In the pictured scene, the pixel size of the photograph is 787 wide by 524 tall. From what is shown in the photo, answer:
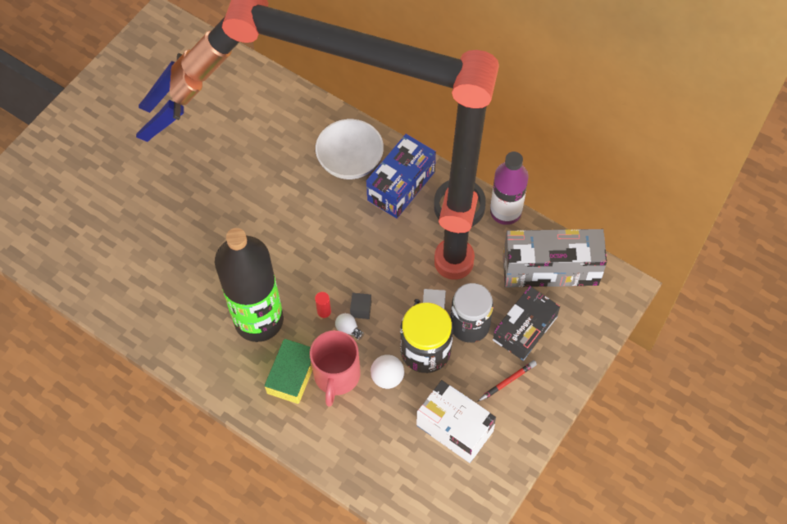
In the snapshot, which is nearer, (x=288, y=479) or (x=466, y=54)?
(x=466, y=54)

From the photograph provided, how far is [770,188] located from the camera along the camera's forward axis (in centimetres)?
312.4

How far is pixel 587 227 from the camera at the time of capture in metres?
2.62

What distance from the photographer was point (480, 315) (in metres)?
1.95

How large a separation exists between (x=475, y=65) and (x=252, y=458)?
149.5 cm

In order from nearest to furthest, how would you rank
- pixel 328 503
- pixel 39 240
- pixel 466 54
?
1. pixel 466 54
2. pixel 39 240
3. pixel 328 503

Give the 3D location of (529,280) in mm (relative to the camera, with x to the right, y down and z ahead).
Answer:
(240, 32, 2062)

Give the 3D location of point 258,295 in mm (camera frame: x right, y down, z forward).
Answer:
(-217, 53, 1884)

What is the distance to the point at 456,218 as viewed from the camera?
6.233 ft

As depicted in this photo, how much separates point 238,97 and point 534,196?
0.75 metres

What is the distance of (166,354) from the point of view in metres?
2.03

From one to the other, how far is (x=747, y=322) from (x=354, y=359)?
133.5cm

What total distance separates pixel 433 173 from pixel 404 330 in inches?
15.22

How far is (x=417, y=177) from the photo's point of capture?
6.953 ft

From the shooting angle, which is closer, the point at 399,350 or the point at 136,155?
the point at 399,350

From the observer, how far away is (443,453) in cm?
195.1

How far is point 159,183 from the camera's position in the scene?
86.18 inches
